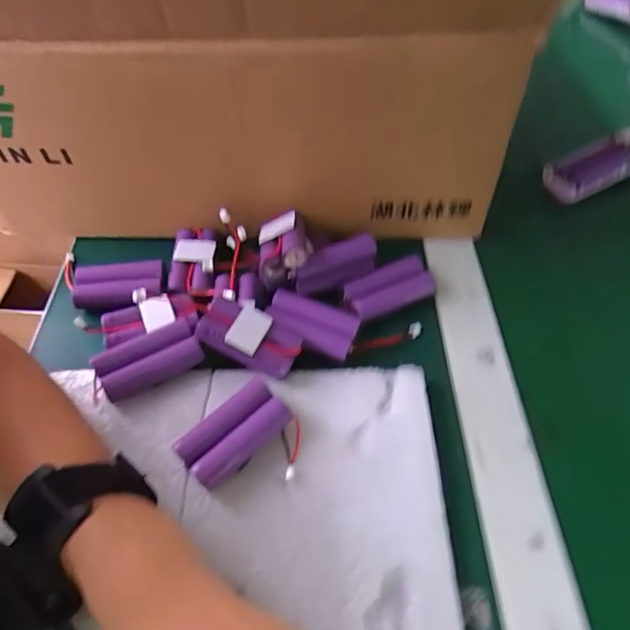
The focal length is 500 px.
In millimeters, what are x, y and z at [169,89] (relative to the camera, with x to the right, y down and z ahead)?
(-94, -145, 328)

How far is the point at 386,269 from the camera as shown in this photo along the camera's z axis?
1.264ft

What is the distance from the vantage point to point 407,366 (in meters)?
0.34

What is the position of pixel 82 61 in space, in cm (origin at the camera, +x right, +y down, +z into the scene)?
(-14.1, -15.4, 30.8)

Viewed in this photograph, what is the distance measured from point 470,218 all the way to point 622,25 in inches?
20.26

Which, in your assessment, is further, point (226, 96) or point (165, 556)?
point (226, 96)

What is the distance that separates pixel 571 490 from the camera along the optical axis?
0.54 m

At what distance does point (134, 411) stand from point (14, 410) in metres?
0.07

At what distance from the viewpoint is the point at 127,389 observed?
0.32 metres

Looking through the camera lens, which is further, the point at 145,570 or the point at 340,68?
the point at 340,68

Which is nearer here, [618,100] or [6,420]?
[6,420]

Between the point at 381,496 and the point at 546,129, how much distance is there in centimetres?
73.7

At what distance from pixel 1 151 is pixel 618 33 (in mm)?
773

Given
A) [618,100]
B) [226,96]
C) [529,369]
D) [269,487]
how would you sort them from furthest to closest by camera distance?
[618,100] → [529,369] → [226,96] → [269,487]

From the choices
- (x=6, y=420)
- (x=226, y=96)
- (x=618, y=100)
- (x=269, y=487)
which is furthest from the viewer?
(x=618, y=100)

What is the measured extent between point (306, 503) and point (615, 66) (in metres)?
0.77

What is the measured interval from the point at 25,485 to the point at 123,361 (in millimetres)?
109

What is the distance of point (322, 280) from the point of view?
1.264ft

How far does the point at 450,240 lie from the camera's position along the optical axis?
16.83 inches

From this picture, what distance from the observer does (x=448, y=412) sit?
1.052ft

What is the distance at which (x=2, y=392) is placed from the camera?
262 mm

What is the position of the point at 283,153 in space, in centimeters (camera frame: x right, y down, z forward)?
(-2.4, -12.1, 38.2)

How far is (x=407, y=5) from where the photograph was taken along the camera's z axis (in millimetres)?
411
